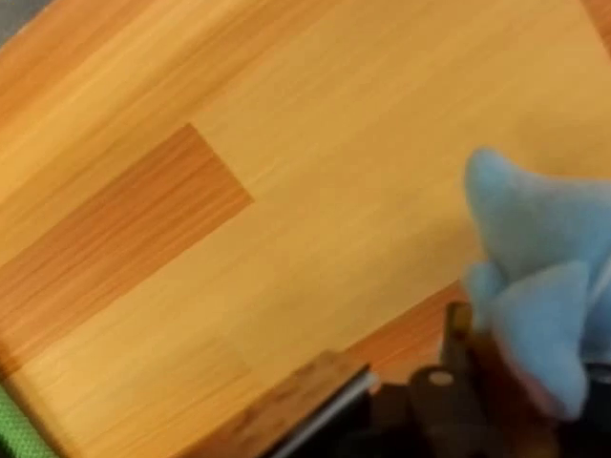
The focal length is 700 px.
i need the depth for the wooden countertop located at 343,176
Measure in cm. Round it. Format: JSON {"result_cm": 21}
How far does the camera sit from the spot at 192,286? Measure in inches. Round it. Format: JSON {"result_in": 9}
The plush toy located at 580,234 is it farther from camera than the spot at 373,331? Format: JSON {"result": false}
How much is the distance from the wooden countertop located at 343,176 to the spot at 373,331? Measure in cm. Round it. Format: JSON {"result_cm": 5}
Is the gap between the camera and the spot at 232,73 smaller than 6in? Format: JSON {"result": false}
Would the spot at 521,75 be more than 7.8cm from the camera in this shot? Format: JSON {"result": true}
